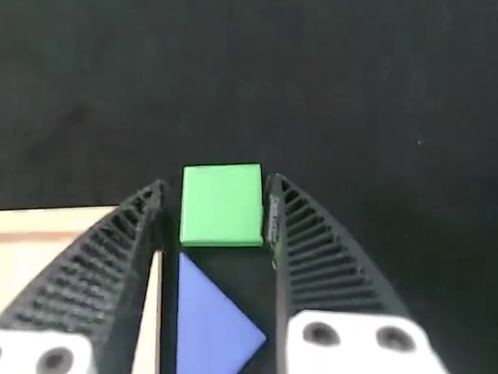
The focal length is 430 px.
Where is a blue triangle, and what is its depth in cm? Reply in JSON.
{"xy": [209, 321], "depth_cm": 17.4}
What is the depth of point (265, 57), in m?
0.24
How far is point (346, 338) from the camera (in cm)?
7.8
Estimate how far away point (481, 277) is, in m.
0.18
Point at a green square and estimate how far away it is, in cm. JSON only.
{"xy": [221, 205], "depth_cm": 18.9}
